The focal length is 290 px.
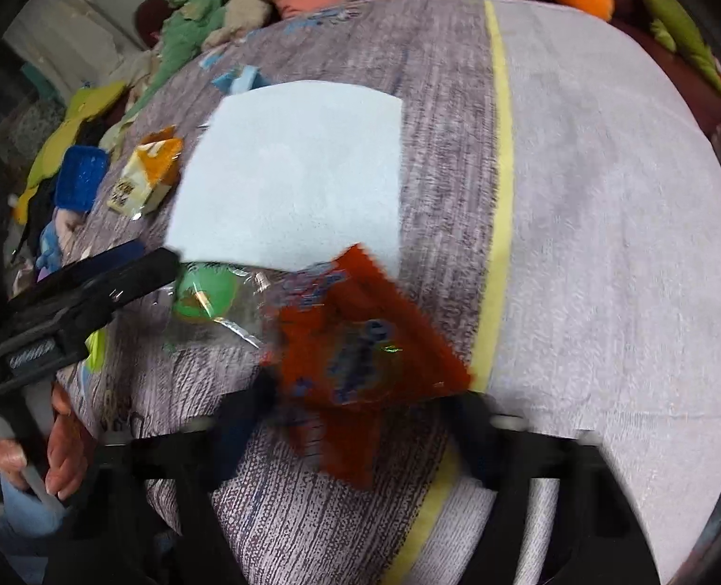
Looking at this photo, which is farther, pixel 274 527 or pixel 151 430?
pixel 151 430

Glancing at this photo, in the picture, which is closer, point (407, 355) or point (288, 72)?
point (407, 355)

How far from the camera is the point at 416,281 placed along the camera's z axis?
0.454 ft

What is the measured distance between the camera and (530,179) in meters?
0.14

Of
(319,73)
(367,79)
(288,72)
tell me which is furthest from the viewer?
(288,72)

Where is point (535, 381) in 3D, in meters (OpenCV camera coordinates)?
(0.078, 0.039, 0.107)

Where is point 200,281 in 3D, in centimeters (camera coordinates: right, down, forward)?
(-8.0, -0.6, 13.0)

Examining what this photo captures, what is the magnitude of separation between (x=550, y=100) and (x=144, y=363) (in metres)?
0.37

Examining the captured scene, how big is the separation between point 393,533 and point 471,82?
11.60 inches

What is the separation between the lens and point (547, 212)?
0.416 ft

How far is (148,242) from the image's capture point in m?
0.21

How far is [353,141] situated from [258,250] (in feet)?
0.27

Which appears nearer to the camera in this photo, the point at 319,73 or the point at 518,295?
the point at 518,295

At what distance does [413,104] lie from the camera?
175mm

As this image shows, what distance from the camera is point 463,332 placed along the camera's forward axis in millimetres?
124

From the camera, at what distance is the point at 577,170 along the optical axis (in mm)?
125

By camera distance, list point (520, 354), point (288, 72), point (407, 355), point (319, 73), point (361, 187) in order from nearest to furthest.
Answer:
1. point (407, 355)
2. point (520, 354)
3. point (361, 187)
4. point (319, 73)
5. point (288, 72)

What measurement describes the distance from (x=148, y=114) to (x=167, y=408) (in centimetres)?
55.4

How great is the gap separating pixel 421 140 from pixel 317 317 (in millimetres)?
133

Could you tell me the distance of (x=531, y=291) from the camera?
0.12 m

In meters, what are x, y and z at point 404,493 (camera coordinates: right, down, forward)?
(0.021, 0.093, 0.109)

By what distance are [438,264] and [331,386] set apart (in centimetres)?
7.9

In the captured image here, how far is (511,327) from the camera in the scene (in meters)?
0.12
